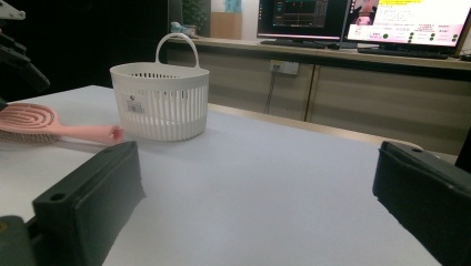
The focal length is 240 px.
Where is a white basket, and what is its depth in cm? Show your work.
Pixel: (161, 100)
Opposite edges: (115, 99), (208, 80)
Apparent size = √((208 − 115)² + (99 − 80)²) = 95 px
Physical size ≈ 14.5 cm
Depth = focal length × physical size / apparent size = 240 × 14.5 / 95 = 36.6 cm
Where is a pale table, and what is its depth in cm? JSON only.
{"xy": [267, 183], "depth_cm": 28.9}
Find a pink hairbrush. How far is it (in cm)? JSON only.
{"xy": [49, 126], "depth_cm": 34.5}
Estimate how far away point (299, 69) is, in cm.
146.9
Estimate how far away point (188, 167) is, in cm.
31.2
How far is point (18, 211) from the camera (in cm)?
23.0
